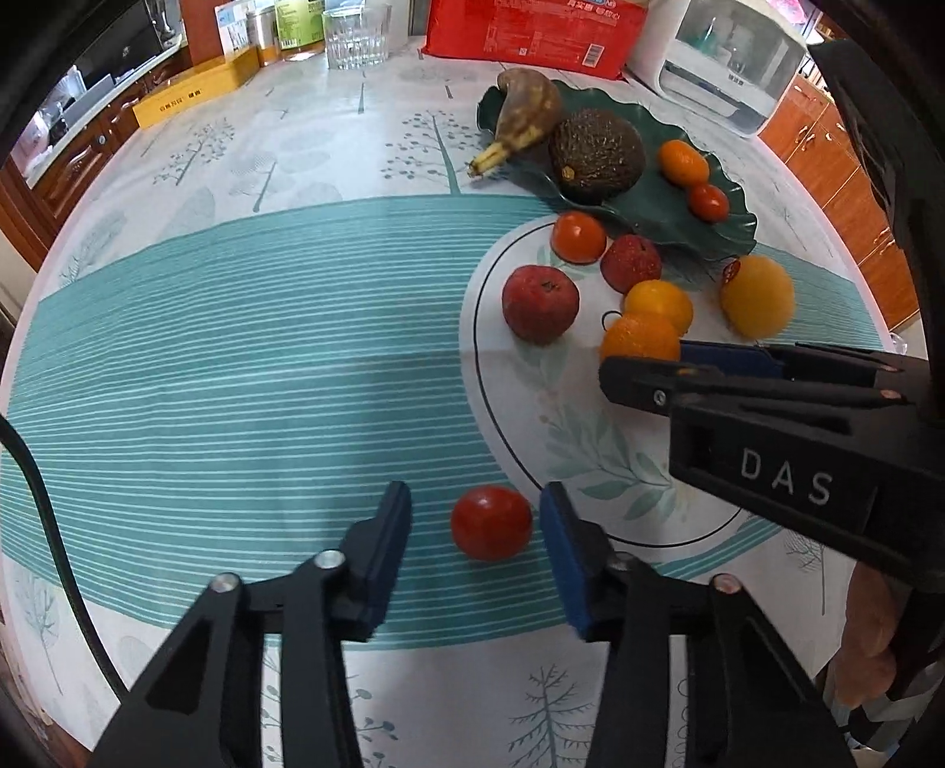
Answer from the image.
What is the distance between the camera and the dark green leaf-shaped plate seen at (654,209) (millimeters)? Roughly 210 mm from the viewpoint.
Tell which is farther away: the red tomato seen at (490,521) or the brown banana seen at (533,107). The brown banana is the farther one.
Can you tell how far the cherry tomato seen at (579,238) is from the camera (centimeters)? Around 16.7 cm.
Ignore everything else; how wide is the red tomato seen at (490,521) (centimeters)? About 2.7 cm across.
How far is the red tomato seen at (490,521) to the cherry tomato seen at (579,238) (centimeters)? 14.2 cm or so.
